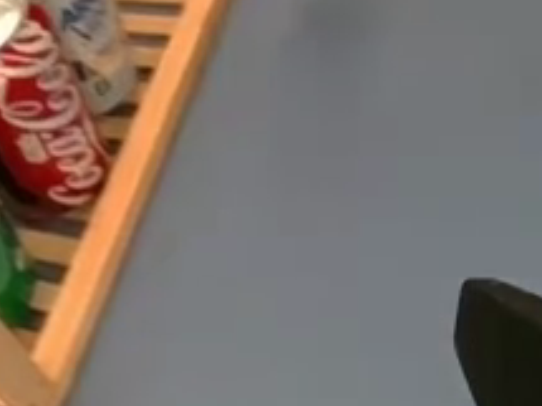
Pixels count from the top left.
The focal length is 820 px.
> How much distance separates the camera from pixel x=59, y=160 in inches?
14.2 in.
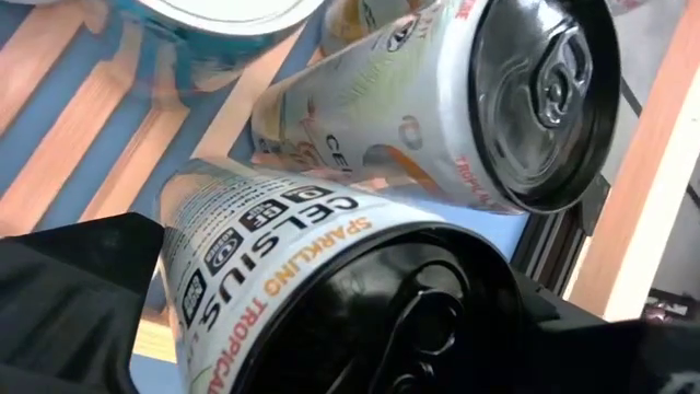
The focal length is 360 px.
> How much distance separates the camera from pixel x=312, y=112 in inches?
4.8 in.
